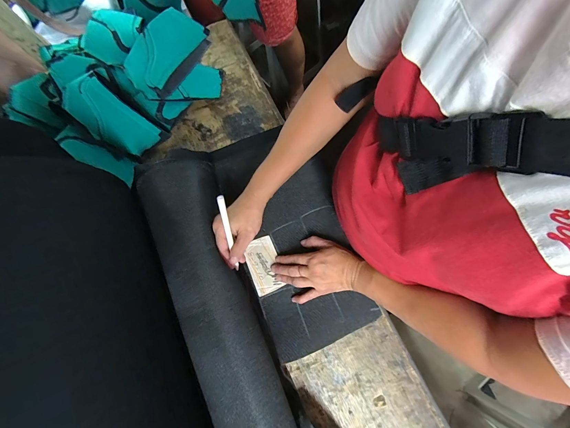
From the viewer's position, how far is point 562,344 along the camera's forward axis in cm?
19.4

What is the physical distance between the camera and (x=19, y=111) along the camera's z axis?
17.79 inches

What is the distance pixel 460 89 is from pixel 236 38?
535mm

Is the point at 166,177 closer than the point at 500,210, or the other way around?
the point at 500,210

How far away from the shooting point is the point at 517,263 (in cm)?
17.6

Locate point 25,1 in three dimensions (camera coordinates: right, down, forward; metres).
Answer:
(-0.550, -0.451, 0.555)

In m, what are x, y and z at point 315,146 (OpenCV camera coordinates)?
(0.045, -0.099, 0.385)

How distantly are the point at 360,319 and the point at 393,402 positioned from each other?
0.432 ft

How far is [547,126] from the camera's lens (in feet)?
0.49

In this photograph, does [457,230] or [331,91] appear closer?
[457,230]

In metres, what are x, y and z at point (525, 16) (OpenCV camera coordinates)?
(0.132, -0.108, 0.143)

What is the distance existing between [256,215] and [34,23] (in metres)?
0.73

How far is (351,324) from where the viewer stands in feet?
1.42

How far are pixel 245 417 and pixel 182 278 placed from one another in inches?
7.40

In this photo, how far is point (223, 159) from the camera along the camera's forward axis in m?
0.51

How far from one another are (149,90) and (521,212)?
21.38 inches

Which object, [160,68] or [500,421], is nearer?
[160,68]

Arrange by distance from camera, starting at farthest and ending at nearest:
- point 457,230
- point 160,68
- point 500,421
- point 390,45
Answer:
1. point 500,421
2. point 160,68
3. point 390,45
4. point 457,230

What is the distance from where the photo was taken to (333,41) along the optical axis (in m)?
1.48

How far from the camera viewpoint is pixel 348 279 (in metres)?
0.42

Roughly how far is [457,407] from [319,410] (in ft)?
3.30

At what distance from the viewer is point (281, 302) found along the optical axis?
0.45 m

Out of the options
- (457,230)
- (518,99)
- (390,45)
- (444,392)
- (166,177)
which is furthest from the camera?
(444,392)
